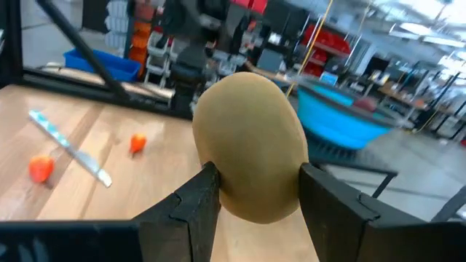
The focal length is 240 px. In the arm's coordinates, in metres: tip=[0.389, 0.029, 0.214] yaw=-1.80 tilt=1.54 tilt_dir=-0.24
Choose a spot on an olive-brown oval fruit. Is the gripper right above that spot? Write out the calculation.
Olive-brown oval fruit: pixel (249, 145)
Where the gripper would land: (256, 172)
Offset right in the image ≈ -0.009 m
Offset up in the image ≈ -0.006 m (measured parallel to the ground, though from here the point appears above the landing spot)
Image right, in the arm's axes = (cos(yaw), sin(yaw)) = (cos(-1.80), sin(-1.80)) = (-0.227, -0.974)
Image up, in the arm's axes = (-sin(yaw), cos(yaw)) = (0.974, -0.227)
Move = offset right × image right + offset up × image up = -0.009 × (-0.227, -0.974) + (-0.006) × (0.974, -0.227) = (-0.004, 0.010) m
Target = tip + move = (0.389, 0.029) + (-0.004, 0.010) = (0.385, 0.039) m
Distance to move = √((-0.004)² + 0.010²) = 0.011 m
Lined up (within 0.02 m)? 0.011 < 0.02, so yes
